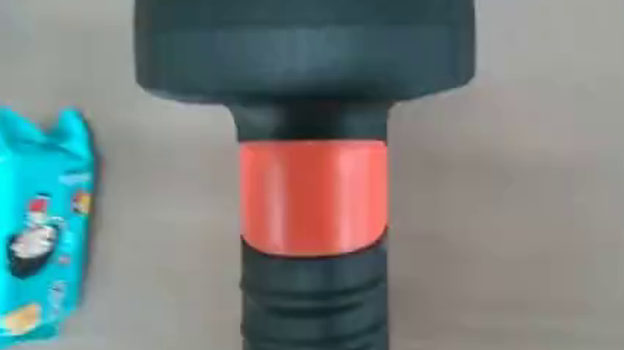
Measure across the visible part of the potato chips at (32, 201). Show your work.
Real span ~ 11.5 cm
Opposite edges: (20, 342), (39, 125)
Span in pixels = sqrt((39 - 20)**2 + (342 - 125)**2) = 218 px
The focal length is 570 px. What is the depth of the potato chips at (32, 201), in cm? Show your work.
Depth = focal length * real span / span in pixels = 570 * 11.5 / 218 = 30.1 cm
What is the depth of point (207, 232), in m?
0.328
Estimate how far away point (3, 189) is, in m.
0.267
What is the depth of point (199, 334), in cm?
34.1
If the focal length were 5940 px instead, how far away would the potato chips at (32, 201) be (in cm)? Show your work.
Depth = focal length * real span / span in pixels = 5940 * 11.5 / 218 = 313.3 cm
